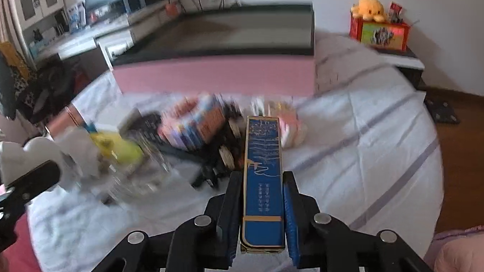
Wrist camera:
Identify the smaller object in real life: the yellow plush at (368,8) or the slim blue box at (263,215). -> slim blue box
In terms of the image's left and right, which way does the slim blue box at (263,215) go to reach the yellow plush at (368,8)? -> right
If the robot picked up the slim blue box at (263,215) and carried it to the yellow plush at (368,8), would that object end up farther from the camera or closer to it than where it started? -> farther
